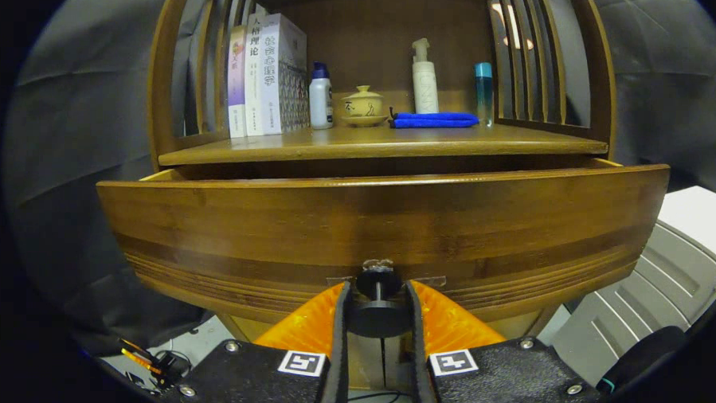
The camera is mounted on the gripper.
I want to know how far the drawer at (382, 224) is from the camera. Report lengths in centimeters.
~13.8 centimeters
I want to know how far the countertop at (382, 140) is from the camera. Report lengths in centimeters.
~23.9 centimeters
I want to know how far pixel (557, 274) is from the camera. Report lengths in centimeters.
~14.0 centimeters
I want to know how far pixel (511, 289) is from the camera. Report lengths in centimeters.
~14.6 centimeters
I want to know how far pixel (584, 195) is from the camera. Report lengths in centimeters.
~11.9 centimeters
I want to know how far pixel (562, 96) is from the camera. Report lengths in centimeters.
~25.9 centimeters
